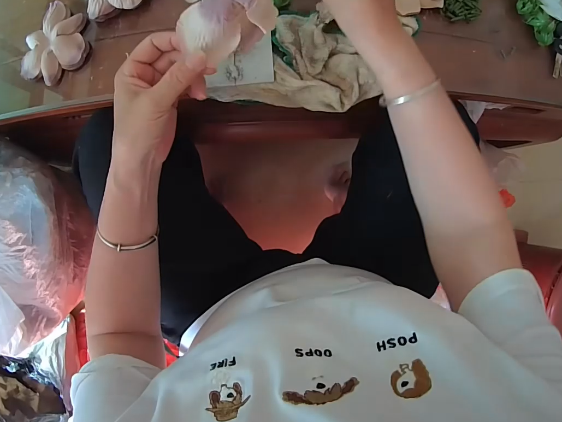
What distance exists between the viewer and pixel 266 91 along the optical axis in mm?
336

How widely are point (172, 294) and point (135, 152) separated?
25.6 centimetres

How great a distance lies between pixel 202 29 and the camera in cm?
22.5

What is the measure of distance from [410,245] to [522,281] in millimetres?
158

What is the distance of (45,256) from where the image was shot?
370 mm

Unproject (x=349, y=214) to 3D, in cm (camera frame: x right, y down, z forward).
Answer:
(9.9, 0.5, 47.6)

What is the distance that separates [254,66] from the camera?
32.0 centimetres

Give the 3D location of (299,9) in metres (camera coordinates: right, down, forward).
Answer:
(0.021, -0.244, 0.354)

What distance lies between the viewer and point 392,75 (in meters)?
0.255

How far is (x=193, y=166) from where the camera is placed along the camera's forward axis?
1.498 ft

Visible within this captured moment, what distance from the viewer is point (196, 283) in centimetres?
45.5

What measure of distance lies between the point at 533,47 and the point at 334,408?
0.510 metres

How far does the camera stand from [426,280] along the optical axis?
0.349 meters

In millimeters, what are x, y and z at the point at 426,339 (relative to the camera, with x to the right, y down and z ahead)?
(99, 91, 205)

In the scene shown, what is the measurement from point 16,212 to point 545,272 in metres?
0.981

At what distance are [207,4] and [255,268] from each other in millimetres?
357

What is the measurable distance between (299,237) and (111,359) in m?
0.664

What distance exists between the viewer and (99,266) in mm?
301
